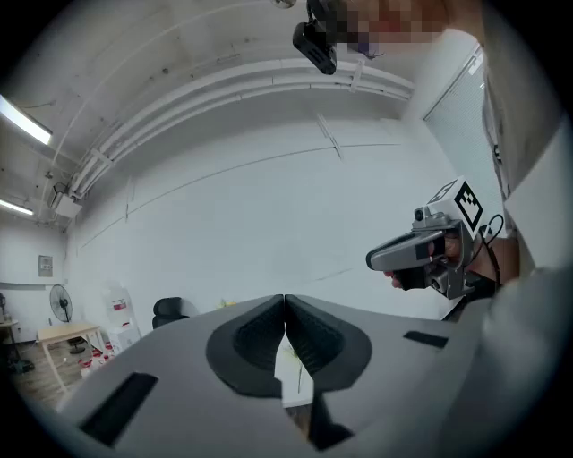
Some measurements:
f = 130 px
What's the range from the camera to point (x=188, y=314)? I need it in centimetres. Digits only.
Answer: 86.5
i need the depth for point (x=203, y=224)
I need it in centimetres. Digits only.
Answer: 100.4
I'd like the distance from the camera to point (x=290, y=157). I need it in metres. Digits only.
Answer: 1.102
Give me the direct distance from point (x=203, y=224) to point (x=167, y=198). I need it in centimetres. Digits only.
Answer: 55.2
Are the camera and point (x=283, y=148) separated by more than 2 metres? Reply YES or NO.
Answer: NO
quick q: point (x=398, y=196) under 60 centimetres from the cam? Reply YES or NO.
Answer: NO
